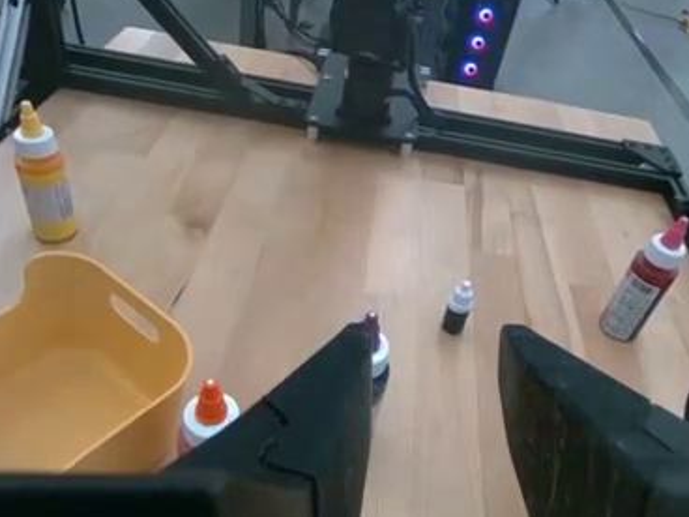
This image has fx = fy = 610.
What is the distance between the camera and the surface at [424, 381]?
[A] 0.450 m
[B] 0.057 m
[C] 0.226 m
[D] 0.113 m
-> A
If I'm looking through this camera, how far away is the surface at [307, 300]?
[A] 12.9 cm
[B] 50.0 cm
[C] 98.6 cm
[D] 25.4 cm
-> B
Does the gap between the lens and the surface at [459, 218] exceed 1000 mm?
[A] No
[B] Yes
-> A
